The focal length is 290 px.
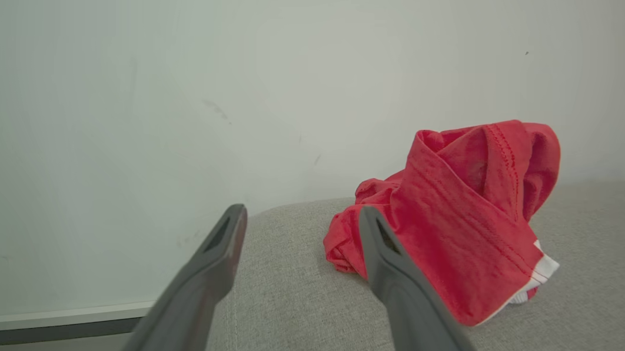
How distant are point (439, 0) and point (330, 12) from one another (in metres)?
0.180

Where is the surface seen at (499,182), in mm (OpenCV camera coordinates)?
(106, 4, 166)

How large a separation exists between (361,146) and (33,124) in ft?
1.575

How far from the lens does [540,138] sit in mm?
180

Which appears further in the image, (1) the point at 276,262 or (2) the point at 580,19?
(2) the point at 580,19

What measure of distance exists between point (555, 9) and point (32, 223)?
0.938 metres

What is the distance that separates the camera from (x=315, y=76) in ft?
1.502

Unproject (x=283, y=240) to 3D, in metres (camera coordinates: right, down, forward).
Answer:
(-0.030, 0.064, 0.283)

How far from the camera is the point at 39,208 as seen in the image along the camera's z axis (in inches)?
16.27

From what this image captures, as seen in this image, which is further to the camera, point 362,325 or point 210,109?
point 210,109

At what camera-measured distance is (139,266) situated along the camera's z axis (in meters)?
0.485

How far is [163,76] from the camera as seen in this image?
0.404 metres

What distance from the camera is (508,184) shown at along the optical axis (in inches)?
6.47

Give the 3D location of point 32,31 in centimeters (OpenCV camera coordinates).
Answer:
(-34.6, -17.8, 34.7)

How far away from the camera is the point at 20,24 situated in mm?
342

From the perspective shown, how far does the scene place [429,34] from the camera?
482 mm

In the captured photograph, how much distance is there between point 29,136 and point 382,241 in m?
0.506

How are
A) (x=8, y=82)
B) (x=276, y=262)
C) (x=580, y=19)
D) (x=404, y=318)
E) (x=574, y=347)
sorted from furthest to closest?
(x=580, y=19)
(x=8, y=82)
(x=276, y=262)
(x=574, y=347)
(x=404, y=318)

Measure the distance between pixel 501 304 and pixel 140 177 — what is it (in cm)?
46.9

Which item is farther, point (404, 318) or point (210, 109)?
point (210, 109)

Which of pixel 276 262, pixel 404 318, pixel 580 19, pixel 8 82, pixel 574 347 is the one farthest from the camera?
pixel 580 19

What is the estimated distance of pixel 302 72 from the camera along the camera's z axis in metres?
0.451

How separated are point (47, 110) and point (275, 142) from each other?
0.311 meters
